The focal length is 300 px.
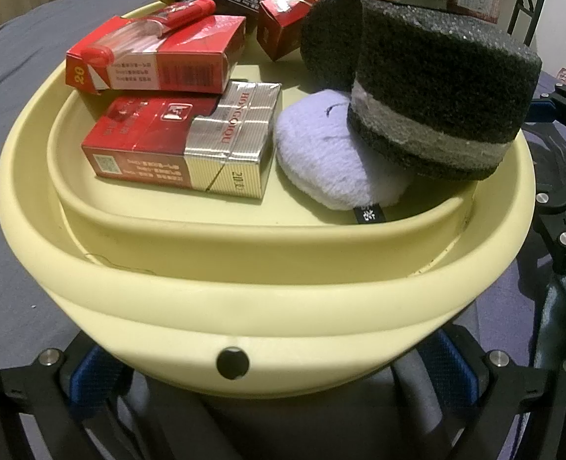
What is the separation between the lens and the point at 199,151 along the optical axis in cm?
11.9

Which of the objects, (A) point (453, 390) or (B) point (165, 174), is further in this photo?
(B) point (165, 174)

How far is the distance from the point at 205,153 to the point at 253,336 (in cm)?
8.3

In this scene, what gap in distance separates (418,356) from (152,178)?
13.3cm

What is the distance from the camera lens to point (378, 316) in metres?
0.062

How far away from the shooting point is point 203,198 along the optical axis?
134mm

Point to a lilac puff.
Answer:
[326, 159]

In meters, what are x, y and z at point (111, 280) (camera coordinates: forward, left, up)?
(0.061, 0.039, -0.012)

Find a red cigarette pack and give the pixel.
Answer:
(159,55)

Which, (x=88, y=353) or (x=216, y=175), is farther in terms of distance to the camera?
(x=216, y=175)

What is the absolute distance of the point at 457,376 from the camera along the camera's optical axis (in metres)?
0.076

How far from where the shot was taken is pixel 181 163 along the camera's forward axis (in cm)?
12.2

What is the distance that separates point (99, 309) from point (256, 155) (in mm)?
83

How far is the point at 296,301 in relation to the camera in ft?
0.200

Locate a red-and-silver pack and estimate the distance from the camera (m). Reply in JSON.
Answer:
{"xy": [188, 144], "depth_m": 0.121}

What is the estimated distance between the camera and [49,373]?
0.196ft

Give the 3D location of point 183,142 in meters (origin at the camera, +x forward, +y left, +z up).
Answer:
(0.121, 0.043, 0.037)

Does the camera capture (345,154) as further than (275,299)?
Yes

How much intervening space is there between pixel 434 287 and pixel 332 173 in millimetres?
65

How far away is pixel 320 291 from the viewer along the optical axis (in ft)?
0.204

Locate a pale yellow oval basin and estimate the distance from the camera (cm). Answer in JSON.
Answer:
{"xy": [257, 306], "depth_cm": 6.0}
